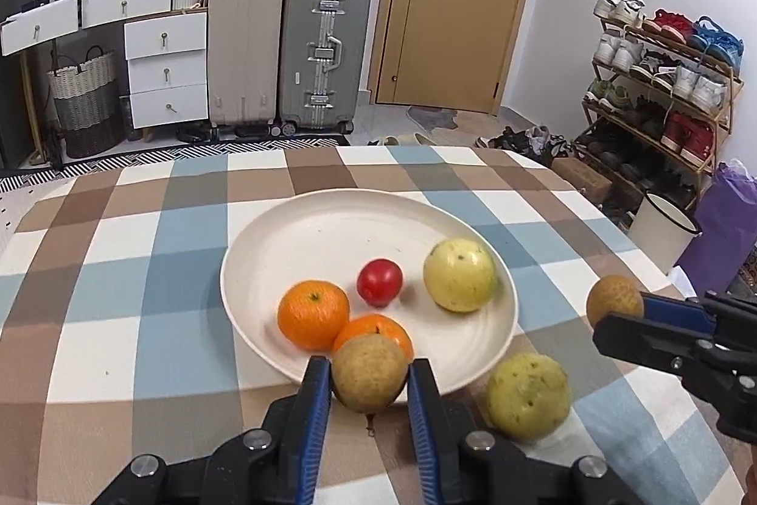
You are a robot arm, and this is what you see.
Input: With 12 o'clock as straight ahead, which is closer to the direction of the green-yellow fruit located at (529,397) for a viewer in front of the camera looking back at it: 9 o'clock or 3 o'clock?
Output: 9 o'clock.
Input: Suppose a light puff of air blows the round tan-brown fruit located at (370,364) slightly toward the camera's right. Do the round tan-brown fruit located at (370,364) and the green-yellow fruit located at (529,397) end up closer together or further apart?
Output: Closer together.
